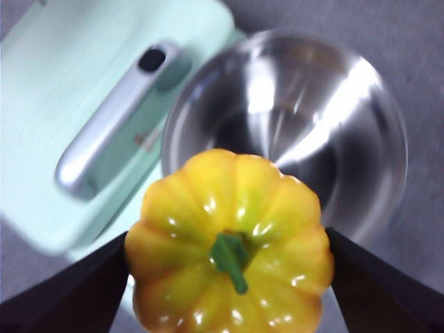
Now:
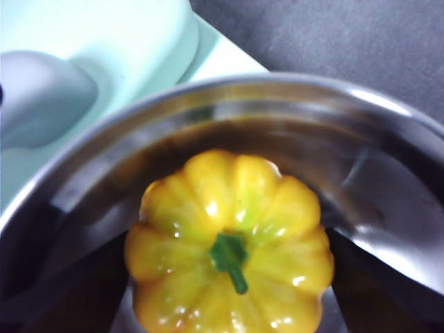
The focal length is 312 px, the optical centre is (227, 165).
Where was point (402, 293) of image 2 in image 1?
on the gripper
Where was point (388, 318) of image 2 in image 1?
on the gripper
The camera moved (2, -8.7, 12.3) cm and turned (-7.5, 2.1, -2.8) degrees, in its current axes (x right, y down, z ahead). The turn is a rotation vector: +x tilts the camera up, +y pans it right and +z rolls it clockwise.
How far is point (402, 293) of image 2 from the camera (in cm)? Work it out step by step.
Match in image 1: it moves with the camera, so can't triangulate
Depth ~ 7.6 cm
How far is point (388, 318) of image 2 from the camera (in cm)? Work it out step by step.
Match in image 1: it moves with the camera, so can't triangulate
Depth ~ 7.9 cm
